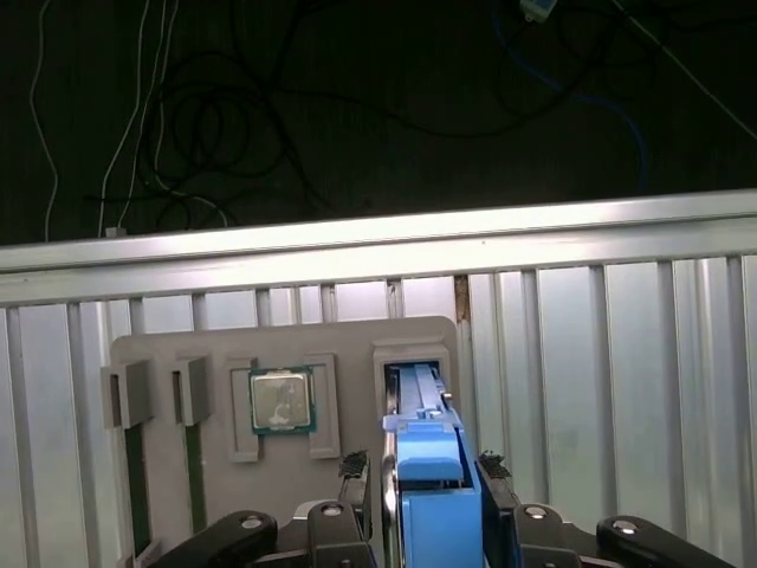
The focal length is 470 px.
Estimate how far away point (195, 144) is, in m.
1.125
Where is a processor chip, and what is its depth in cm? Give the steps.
Position in the image: (279, 391)
Endpoints: (280, 369), (283, 432)
Size in pixels = √((283 - 280)² + (432 - 369)²) = 63 px
Real size ≈ 3.6 cm
Depth = focal length × real size / size in pixels = 470 × 3.6 / 63 = 26.9 cm
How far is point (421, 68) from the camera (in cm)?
108.7
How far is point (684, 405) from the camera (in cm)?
27.4
